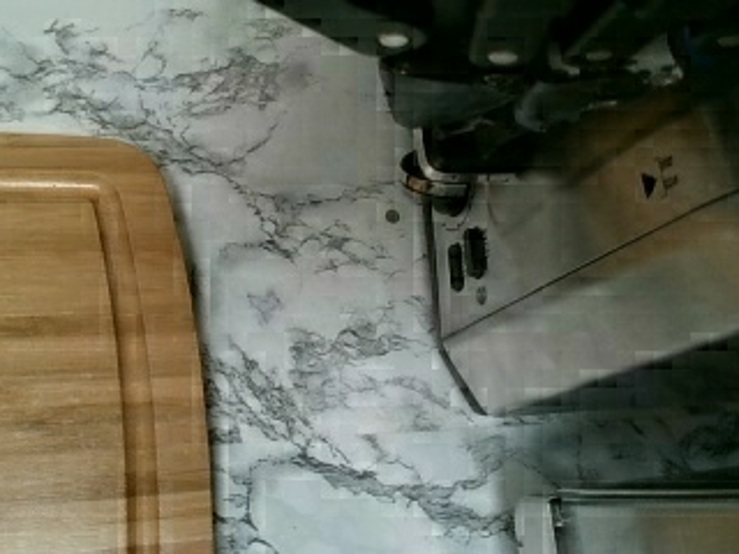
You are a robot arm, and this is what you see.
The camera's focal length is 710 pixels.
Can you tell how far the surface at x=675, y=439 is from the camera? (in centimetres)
~29.5cm.
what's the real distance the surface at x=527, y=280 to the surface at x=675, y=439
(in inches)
~5.6in.
